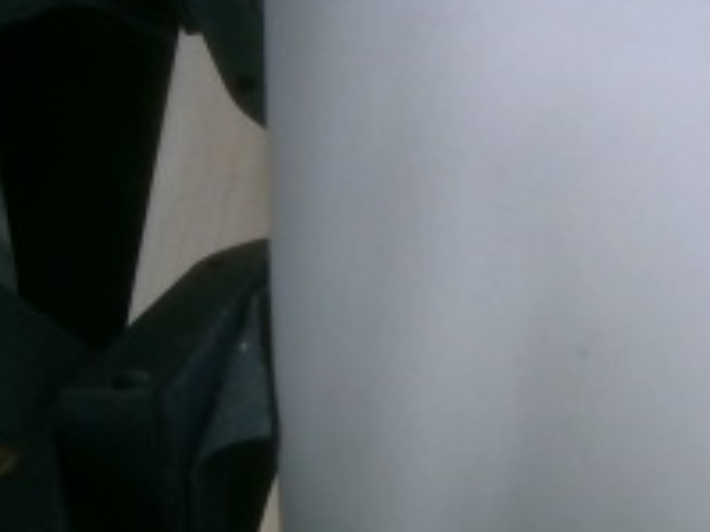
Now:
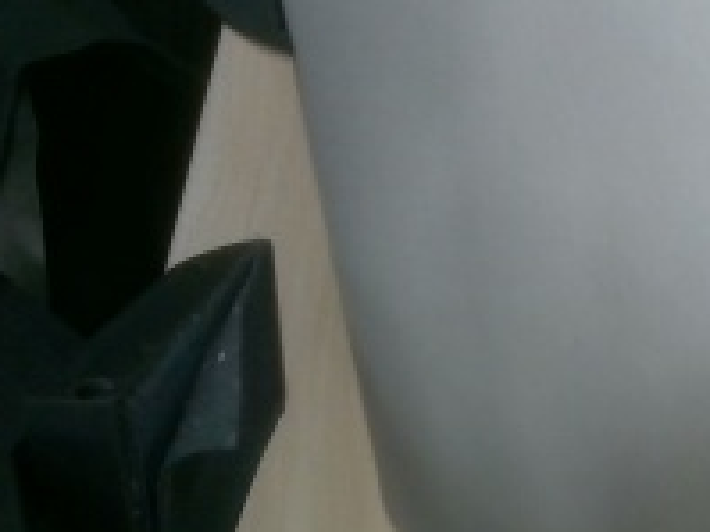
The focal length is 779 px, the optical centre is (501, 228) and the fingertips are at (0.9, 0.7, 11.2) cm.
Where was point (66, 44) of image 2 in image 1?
[15, 9]
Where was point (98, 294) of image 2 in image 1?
[68, 276]
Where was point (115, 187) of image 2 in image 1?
[79, 159]
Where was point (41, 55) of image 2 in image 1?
out of view
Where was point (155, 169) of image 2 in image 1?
[120, 138]
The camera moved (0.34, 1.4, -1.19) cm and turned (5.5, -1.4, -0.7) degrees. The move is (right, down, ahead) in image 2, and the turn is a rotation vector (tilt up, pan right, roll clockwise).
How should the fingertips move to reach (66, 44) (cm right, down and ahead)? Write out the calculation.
Match in image 1: (15, 9)
Lens distortion: small
Without the rotation = (15, 9) rotated by (-5.5, 1.4, 0.7) degrees = (53, 85)
Parallax in y = 85 - 44 = 41 px
Pixels from centre = 85 - 228 = -143 px
Depth = (focal length * move down - pixels from centre * move ahead) / parallax = (779 * 1.4 - (-143) * (-1.19)) / 41 = (1090.6 - 170.17) / 41 = 920.43 / 41 = 22.4 cm
Right of the camera ~ -12.7 cm
Down from the camera ~ -5.3 cm
Offset = (right, down, depth) - fingertips = (-12.7, -5.3, 22.4) - (0.9, 0.7, 11.2) = (-13.6, -6.0, 11.2) cm
Would the fingertips close on that exact spot? no
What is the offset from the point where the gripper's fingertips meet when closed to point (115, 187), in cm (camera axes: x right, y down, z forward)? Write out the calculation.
Match in image 1: (79, 159)
Lens distortion: small
Without the rotation = (79, 159) rotated by (-5.5, 1.4, 0.7) degrees = (105, 229)
Parallax in y = 229 - 187 = 42 px
Pixels from centre = 229 - 228 = 1 px
Depth = (focal length * move down - pixels from centre * move ahead) / parallax = (779 * 1.4 - 1 * (-1.19)) / 42 = (1090.6 - (-1.19)) / 42 = 1091.79 / 42 = 26.0 cm
Right of the camera = (x - centre x) * depth / focal length = (115 - 501) * 26.0 / 779 = -12.9 cm
Down from the camera = (y - centre y) * depth / focal length = (187 - 228) * 26.0 / 779 = -1.4 cm
Offset = (right, down, depth) - fingertips = (-12.9, -1.4, 26.0) - (0.9, 0.7, 11.2) = (-13.8, -2.1, 14.8) cm
Would the fingertips close on that exact spot? no
